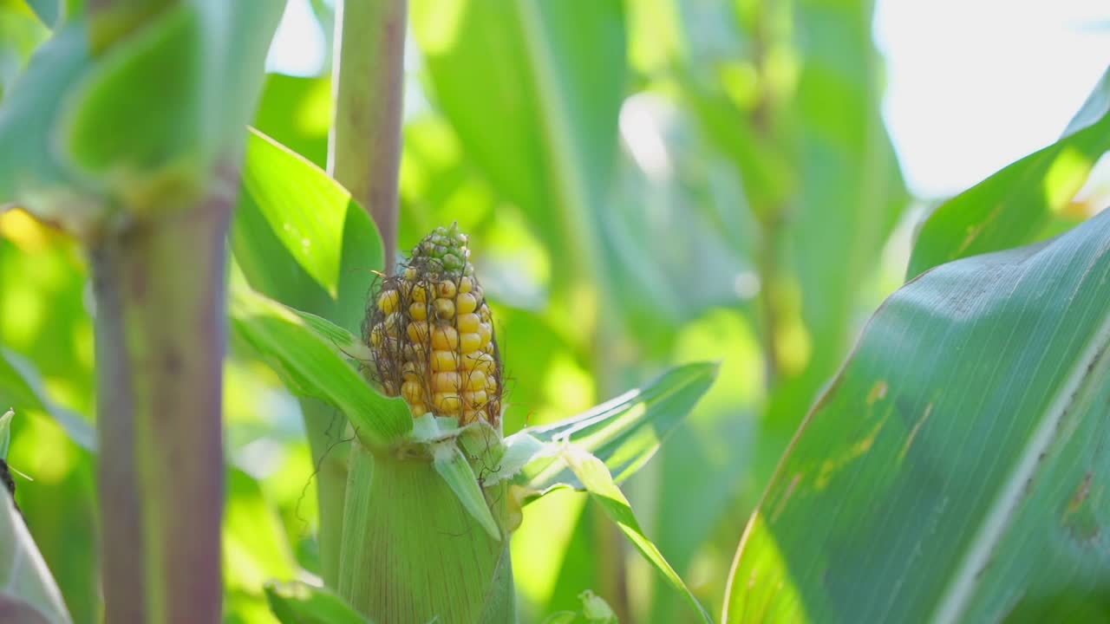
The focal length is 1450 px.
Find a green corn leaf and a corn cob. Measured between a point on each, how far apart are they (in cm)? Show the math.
Green corn leaf: at (622, 425), depth ≈ 50.2 cm
Corn cob: at (436, 334), depth ≈ 48.4 cm
Difference in the image plane ≈ 7.0 cm
Depth difference = 50.2 − 48.4 = 1.8 cm
Distance = √(difference in the image plane² + depth difference²) = √(7.0² + 1.8²) = 7.2 cm
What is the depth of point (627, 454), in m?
0.50
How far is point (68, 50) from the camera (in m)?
0.35
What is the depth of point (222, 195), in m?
0.35
